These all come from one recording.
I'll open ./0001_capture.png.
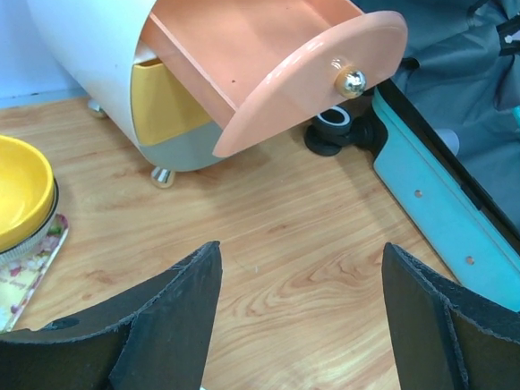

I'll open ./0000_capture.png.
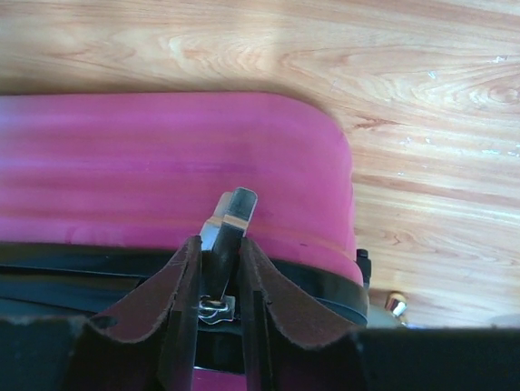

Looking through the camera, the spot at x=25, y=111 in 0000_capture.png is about 209 millimeters away.
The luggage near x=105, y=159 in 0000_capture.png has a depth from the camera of 186 millimeters.
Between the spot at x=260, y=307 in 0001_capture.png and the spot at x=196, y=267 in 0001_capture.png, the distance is 278 millimeters.
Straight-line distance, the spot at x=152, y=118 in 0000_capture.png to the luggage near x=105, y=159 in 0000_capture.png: 32 millimeters.
